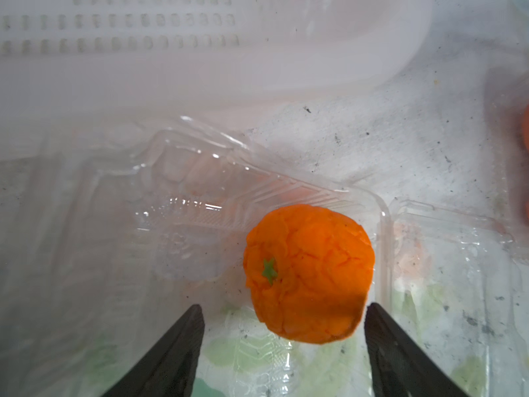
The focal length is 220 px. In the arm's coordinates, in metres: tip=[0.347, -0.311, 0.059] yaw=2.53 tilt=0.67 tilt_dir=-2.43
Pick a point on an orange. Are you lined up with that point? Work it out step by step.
Orange: pixel (307, 273)
Spot straight below the gripper: (287, 318)
Error right in the picture ~ 0.008 m
Error up in the picture ~ 0.018 m
Picture right, in the arm's axes = (cos(yaw), sin(yaw)) = (cos(2.53), sin(2.53)) = (-0.819, 0.574)
Picture up, in the arm's axes = (-sin(yaw), cos(yaw)) = (-0.574, -0.819)
Move = error right * picture right + error up * picture up = 0.008 * (-0.819, 0.574) + 0.018 * (-0.574, -0.819) = (-0.017, -0.010) m
Target = tip + move = (0.347, -0.311) + (-0.017, -0.010) = (0.330, -0.321) m
Length of the move = sqrt((-0.017)**2 + (-0.010)**2) = 0.01972 m
Lined up (within 0.02 m)? 0.01972 < 0.02, so yes
